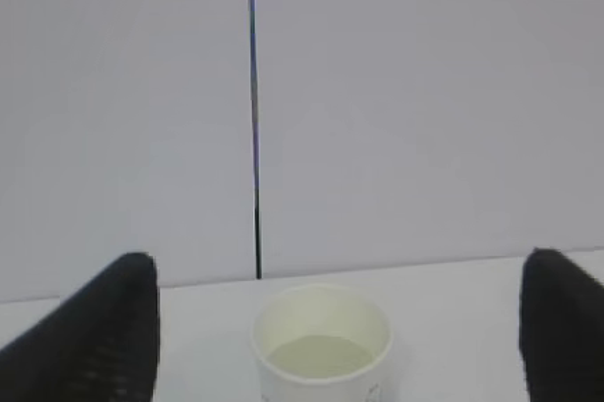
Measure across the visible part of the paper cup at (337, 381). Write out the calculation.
Actual span ≈ 6.7 cm
Edge pixels: (260, 381), (380, 381)
Apparent span = 380 - 260 = 120 px
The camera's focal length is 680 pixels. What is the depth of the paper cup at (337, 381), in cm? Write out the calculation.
Depth = focal length * actual span / apparent span = 680 * 6.7 / 120 = 38.0 cm
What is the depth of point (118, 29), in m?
0.535
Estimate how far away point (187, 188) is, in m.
0.598
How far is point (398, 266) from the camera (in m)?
0.666
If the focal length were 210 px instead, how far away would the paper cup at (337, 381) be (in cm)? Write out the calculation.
Depth = focal length * actual span / apparent span = 210 * 6.7 / 120 = 11.7 cm
